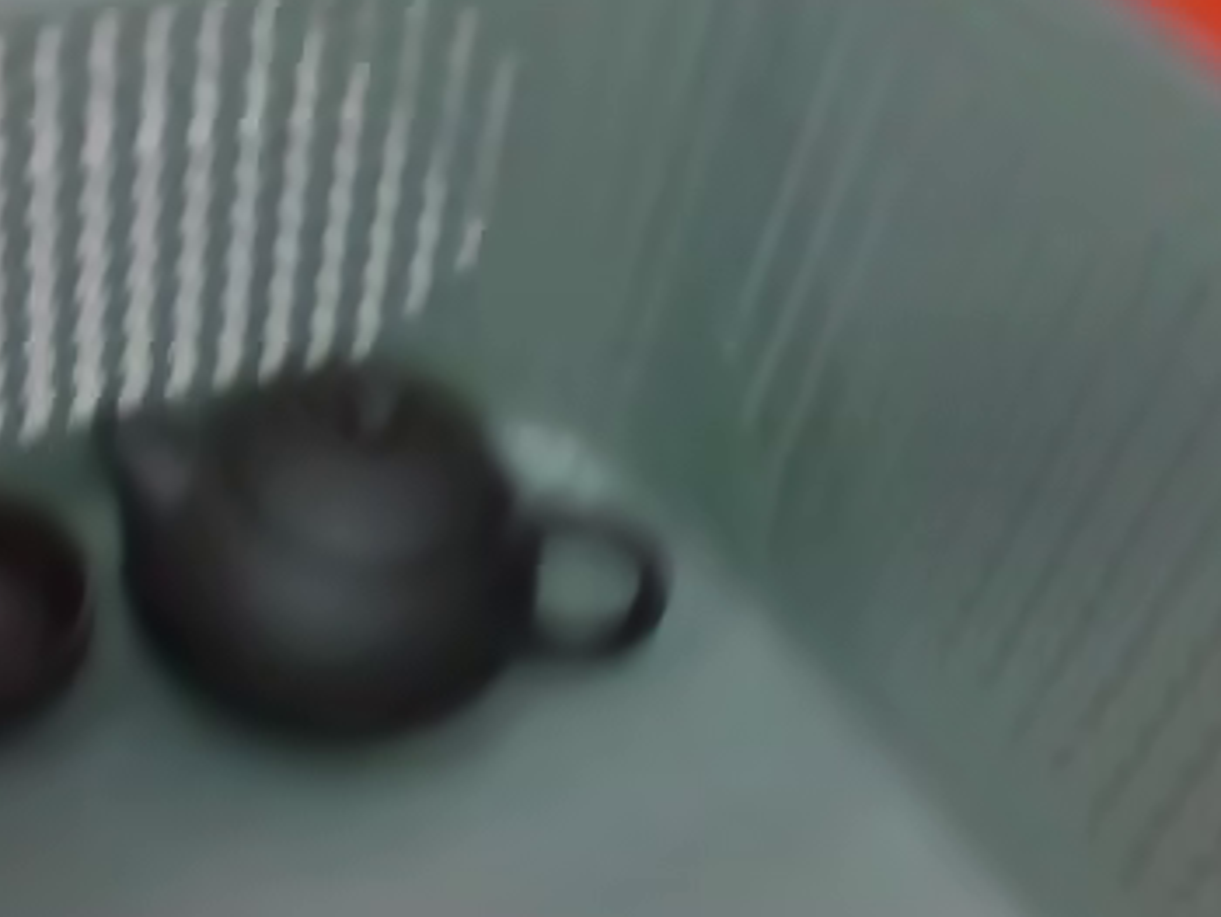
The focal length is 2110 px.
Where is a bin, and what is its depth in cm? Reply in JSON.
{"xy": [866, 357], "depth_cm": 39.7}
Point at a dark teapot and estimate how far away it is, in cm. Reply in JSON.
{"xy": [361, 549], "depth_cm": 37.7}
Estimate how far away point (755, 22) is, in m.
0.39
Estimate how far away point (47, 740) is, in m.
0.39
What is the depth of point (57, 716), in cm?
39.6
